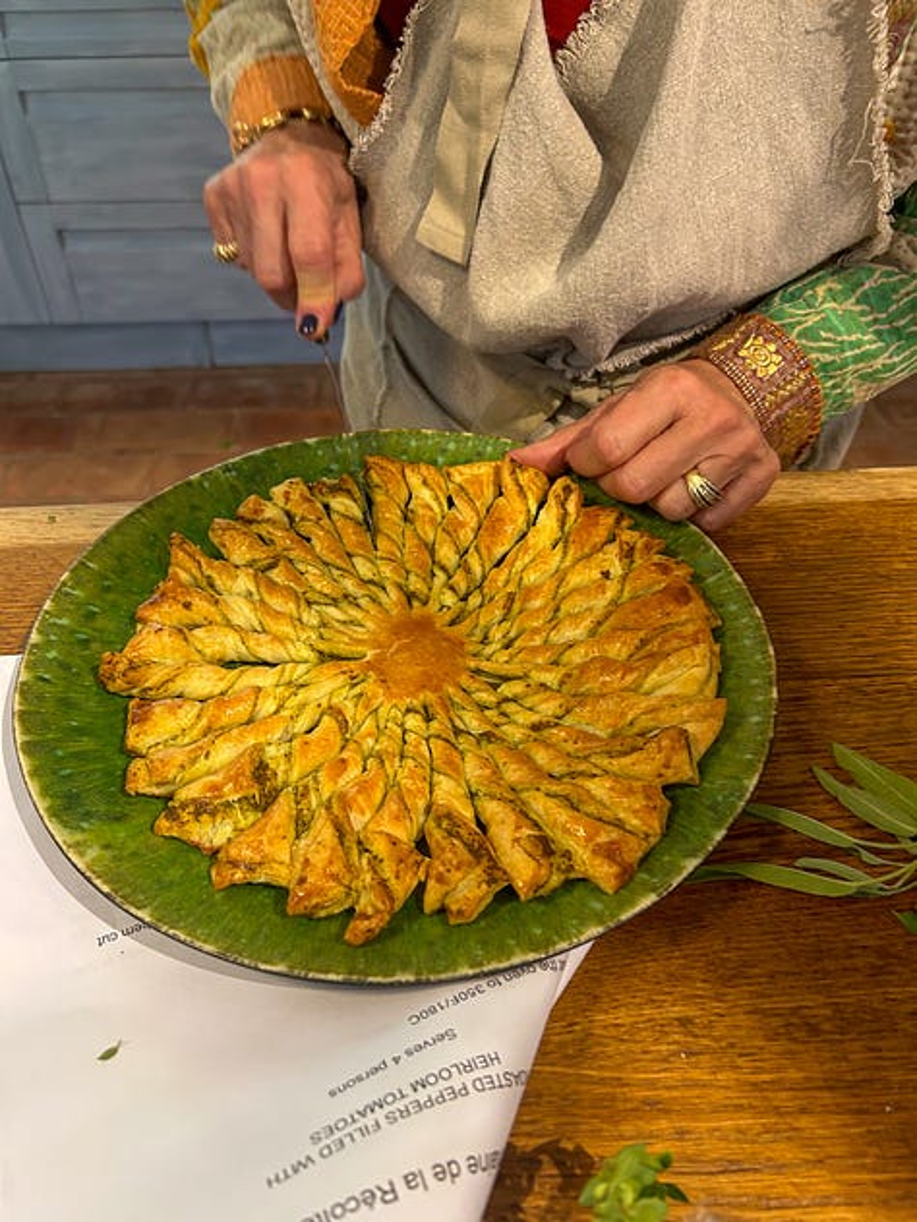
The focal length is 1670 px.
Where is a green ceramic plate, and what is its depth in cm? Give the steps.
Position in the image: (258, 913)
Endpoints: (14, 710), (739, 803)
Apparent span = sqrt((739 - 14)^2 + (803 - 710)^2) = 731 px
Actual span: about 33.2 cm
Depth = focal length * actual span / apparent span = 1670 * 33.2 / 731 = 75.8 cm
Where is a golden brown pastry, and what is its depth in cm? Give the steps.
Position in the image: (418, 689)
Endpoints: (128, 706), (714, 671)
Apparent span = sqrt((714 - 128)^2 + (706 - 671)^2) = 587 px
Actual span: about 28.5 cm
Depth = focal length * actual span / apparent span = 1670 * 28.5 / 587 = 81.1 cm
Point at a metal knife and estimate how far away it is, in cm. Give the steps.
Position in the image: (333, 376)
Endpoints: (325, 331), (345, 426)
Apparent span = sqrt((345 - 325)^2 + (426 - 331)^2) = 97 px
Actual span: about 5.5 cm
Depth = focal length * actual span / apparent span = 1670 * 5.5 / 97 = 94.7 cm
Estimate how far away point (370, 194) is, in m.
0.97
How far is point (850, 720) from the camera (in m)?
0.83
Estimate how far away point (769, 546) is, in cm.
91.4
